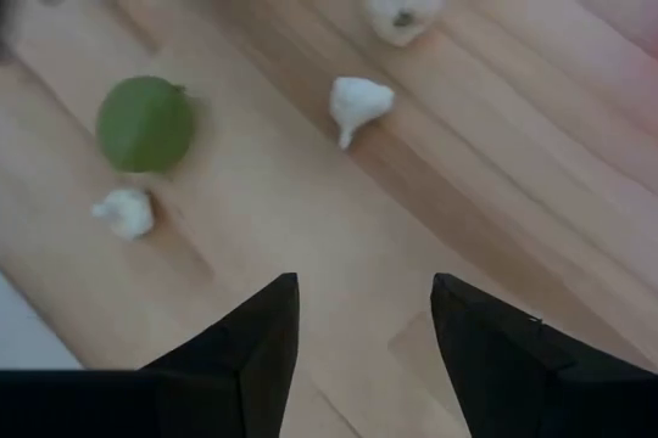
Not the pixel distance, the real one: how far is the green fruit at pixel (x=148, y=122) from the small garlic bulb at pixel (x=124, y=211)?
0.058 metres
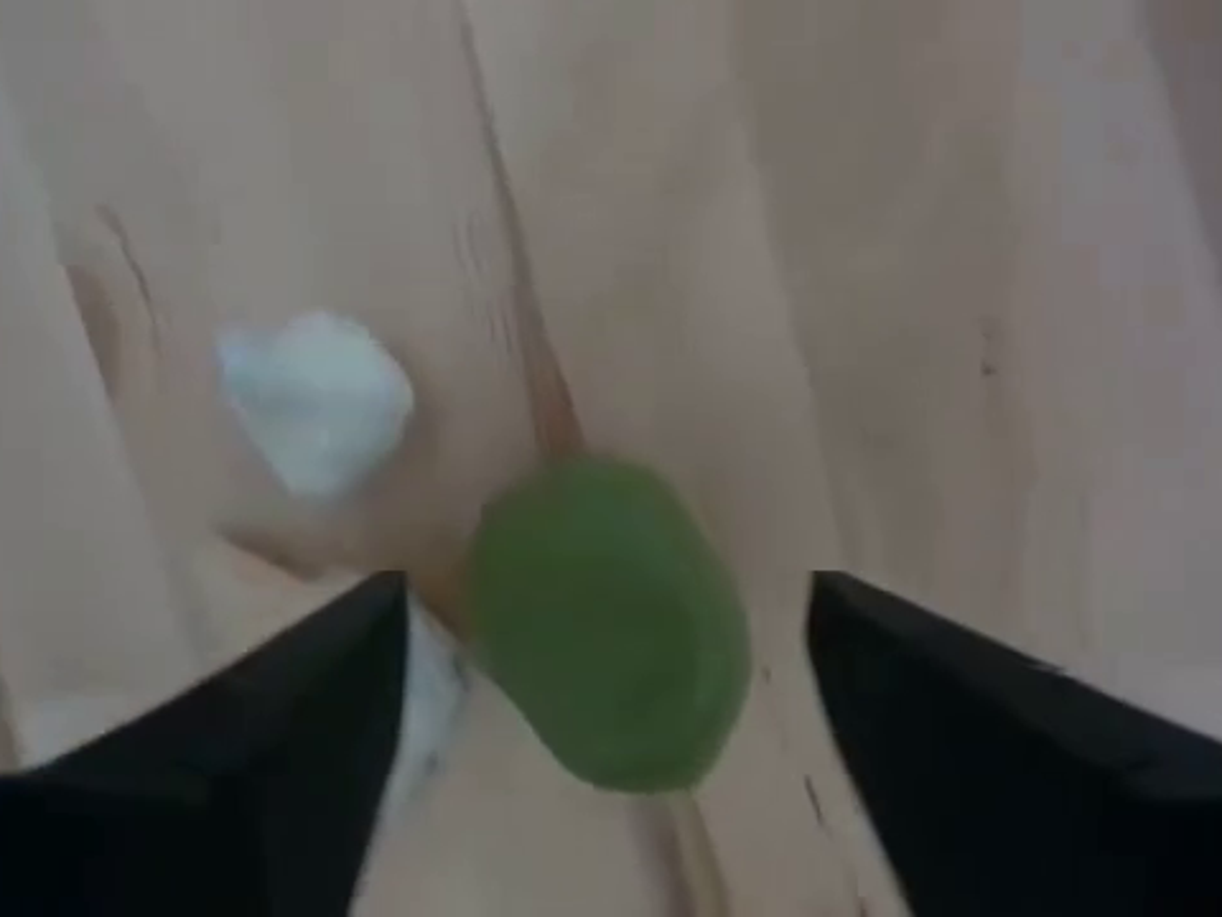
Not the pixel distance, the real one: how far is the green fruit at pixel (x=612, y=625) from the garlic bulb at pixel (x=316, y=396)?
0.064 metres
